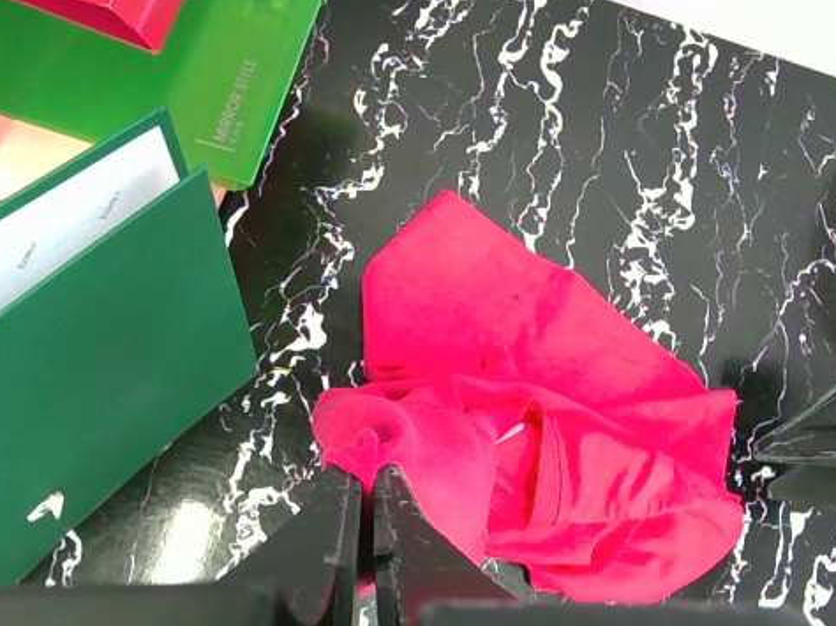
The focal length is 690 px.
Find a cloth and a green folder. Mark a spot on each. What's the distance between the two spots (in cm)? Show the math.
Cloth: at (556, 441), depth ≈ 49.7 cm
Green folder: at (2, 378), depth ≈ 26.1 cm
Difference across the image ≈ 27.5 cm
Depth difference = 49.7 - 26.1 = 23.6 cm
Straight-line distance = √(difference across the image² + depth difference²) = √(27.5² + 23.6²) = 36.2 cm
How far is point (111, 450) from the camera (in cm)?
43.3
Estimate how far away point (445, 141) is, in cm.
61.3
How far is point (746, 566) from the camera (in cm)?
56.3
